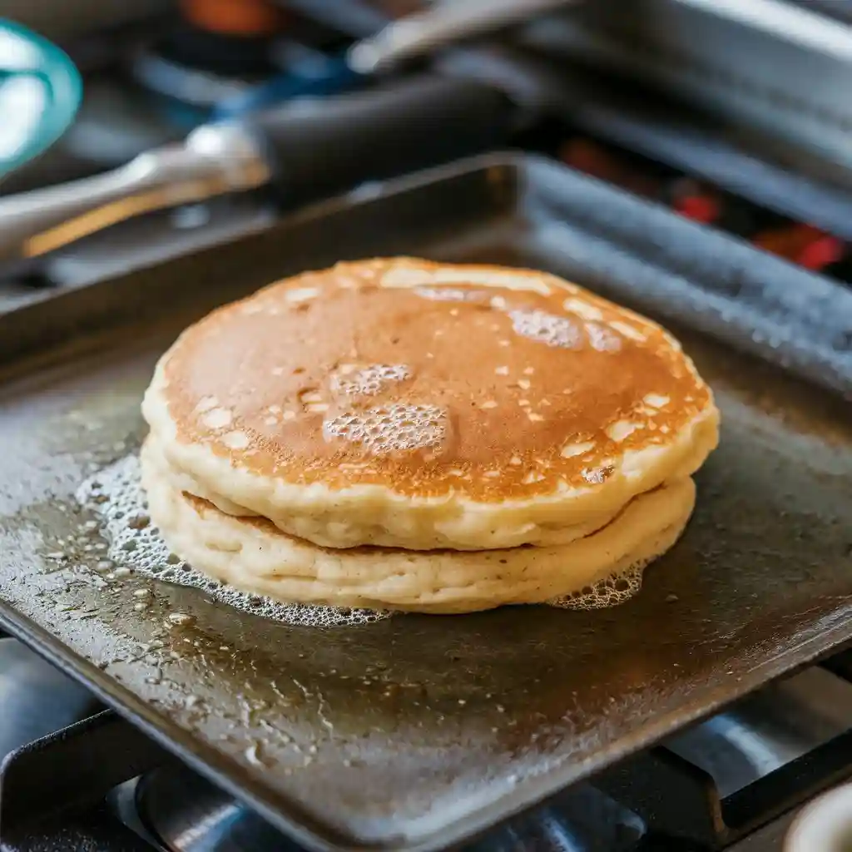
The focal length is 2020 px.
> Along whichever side is longest, how long is the golden brown pancake at pixel [428, 407]?
(A) 0.081 meters (B) 0.297 meters (C) 0.125 meters (D) 0.193 meters
(C) 0.125 meters
